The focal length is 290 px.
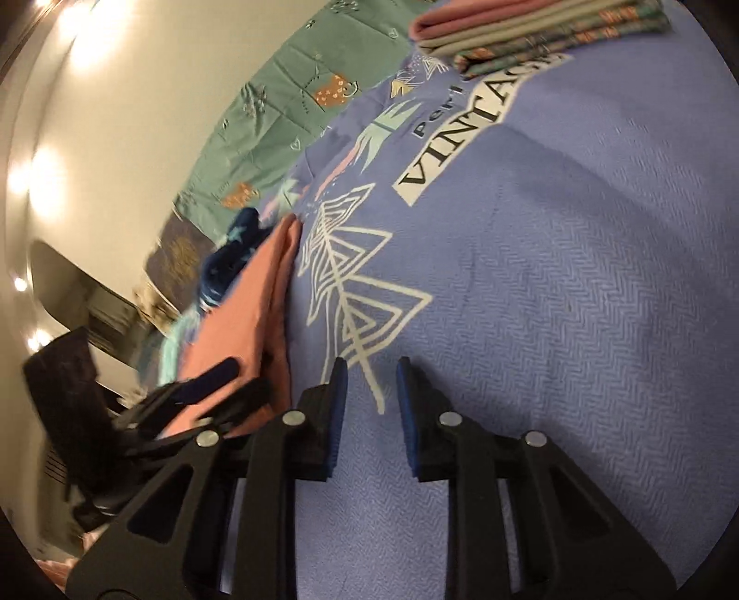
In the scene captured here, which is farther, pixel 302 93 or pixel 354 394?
pixel 302 93

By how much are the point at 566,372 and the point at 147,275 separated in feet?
6.077

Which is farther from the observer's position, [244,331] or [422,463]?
[244,331]

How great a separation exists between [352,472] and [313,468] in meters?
0.058

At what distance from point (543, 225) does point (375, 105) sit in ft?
2.155

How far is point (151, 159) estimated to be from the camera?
102.6 centimetres

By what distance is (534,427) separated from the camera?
7.1cm

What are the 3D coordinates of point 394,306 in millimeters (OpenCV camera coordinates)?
(12, 7, 144)

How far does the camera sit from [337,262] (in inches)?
8.03

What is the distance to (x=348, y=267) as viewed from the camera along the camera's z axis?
7.53 inches

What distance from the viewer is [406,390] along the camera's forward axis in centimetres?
9.6

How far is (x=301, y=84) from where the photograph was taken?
2.834ft

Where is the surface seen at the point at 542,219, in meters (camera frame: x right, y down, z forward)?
(0.070, -0.030, 0.097)

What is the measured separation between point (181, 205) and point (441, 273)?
1.487 metres

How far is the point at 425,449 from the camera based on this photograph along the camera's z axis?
7.3 cm

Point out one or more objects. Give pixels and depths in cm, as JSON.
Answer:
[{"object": "cloth", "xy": [249, 314], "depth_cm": 23.3}]

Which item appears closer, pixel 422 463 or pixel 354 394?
pixel 422 463

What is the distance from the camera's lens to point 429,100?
191mm
